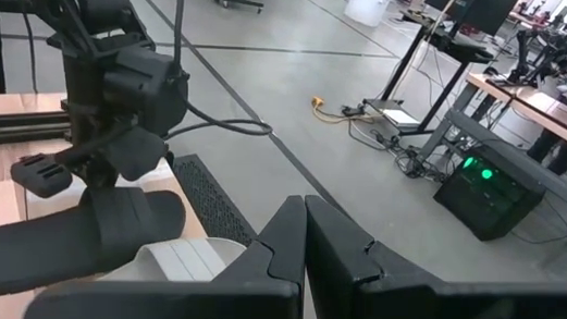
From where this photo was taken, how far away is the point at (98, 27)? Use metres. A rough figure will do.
Approx. 0.33 metres.
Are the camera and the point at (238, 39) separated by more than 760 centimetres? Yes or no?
No.
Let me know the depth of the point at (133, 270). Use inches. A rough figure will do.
Approx. 15 inches.
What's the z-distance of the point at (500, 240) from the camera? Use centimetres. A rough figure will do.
Approx. 259 centimetres.
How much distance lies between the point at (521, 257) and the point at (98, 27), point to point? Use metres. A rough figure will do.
Approx. 2.96 metres.
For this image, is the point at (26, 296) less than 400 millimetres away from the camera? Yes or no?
No.
